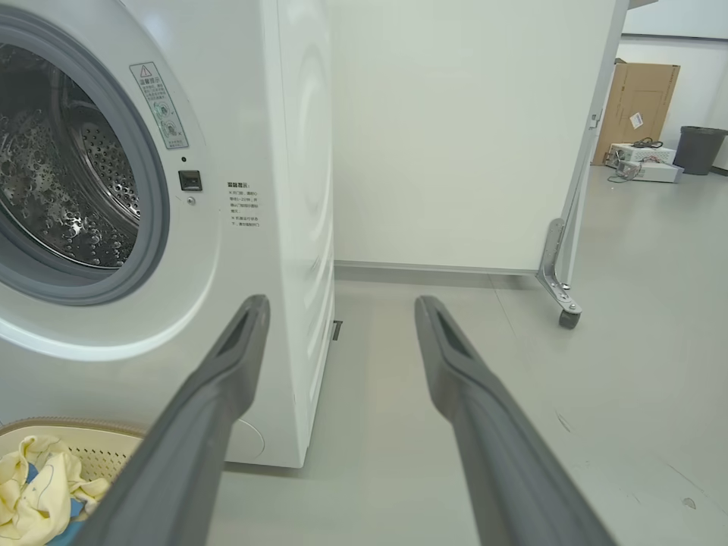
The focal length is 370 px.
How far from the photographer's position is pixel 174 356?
0.44 m

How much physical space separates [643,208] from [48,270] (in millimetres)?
2294

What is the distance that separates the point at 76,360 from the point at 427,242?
2.750ft

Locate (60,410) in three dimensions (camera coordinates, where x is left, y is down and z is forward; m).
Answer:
(0.463, 0.208, 0.498)

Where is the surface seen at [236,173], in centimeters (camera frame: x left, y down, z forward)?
(12.1, -9.5, 34.6)

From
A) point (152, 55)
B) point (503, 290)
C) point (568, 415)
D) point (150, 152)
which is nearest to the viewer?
point (152, 55)

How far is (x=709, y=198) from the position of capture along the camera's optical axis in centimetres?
211.1

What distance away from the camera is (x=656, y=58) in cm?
258.2

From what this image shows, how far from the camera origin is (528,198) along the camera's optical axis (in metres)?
0.98

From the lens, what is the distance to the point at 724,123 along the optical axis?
2.52m

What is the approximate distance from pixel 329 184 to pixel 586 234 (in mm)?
1268

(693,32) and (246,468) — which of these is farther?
(693,32)

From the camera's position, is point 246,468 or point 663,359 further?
point 663,359

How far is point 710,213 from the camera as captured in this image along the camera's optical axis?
184.9cm

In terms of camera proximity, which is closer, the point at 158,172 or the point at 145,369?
the point at 158,172

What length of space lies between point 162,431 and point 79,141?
88.9 centimetres

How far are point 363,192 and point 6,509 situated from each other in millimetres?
894

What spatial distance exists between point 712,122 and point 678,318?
242.3 cm

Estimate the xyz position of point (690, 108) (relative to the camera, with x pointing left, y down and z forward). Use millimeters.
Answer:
(-2163, -1088, 2664)

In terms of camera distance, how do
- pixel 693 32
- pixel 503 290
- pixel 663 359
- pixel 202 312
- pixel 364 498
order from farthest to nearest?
pixel 693 32 → pixel 503 290 → pixel 663 359 → pixel 364 498 → pixel 202 312

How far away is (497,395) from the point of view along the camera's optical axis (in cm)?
7.8

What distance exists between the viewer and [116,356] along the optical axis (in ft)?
1.48

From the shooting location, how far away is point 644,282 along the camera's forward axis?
47.39 inches
